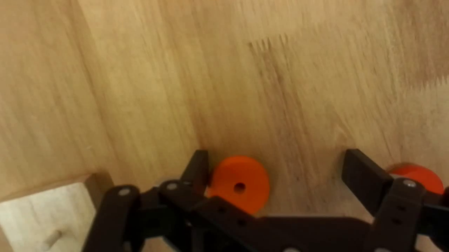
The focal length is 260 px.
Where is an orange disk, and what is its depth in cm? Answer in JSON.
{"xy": [240, 182], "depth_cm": 14.4}
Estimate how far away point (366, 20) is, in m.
0.140
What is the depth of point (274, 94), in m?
0.146
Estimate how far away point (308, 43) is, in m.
0.141
